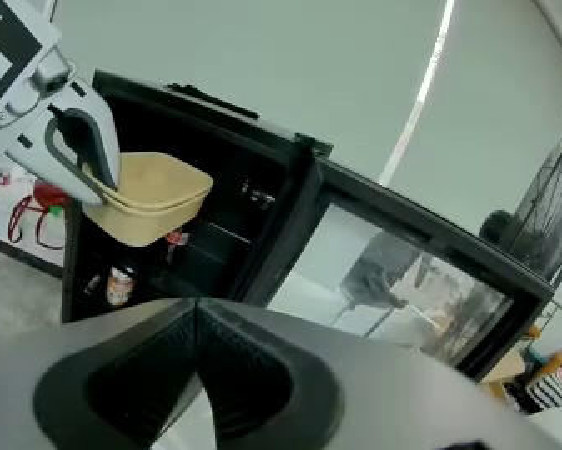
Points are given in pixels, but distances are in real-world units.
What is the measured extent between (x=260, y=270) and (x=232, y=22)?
999 millimetres

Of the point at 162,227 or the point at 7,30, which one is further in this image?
the point at 162,227

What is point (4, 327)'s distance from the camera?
62.9 centimetres

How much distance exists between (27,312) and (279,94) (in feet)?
4.90

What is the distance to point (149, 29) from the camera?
2.383 feet

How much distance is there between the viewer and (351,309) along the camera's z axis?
0.37 metres

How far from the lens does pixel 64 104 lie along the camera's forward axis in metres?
0.14

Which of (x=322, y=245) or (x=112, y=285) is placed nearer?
(x=322, y=245)

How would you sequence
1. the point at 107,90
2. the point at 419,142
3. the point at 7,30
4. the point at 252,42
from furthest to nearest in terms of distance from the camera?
the point at 419,142, the point at 252,42, the point at 107,90, the point at 7,30

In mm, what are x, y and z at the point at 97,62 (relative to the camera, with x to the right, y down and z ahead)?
(-736, -683, 723)

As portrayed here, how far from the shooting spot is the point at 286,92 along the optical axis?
1004 millimetres

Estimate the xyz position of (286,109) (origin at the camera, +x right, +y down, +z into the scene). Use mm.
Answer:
(41, -493, 1039)

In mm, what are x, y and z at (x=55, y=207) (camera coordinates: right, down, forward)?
(-938, -39, 790)

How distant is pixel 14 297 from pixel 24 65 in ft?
4.27

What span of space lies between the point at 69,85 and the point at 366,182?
11.80 inches

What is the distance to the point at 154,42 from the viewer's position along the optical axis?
759 mm

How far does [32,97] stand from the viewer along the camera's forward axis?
0.334ft

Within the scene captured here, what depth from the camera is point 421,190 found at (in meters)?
1.42

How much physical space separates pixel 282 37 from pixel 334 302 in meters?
1.01

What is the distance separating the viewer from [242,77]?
0.93 meters

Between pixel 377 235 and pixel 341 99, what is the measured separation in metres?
0.96

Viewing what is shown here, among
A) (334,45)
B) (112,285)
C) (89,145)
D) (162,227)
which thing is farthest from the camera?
(334,45)

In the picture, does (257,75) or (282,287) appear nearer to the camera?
(282,287)
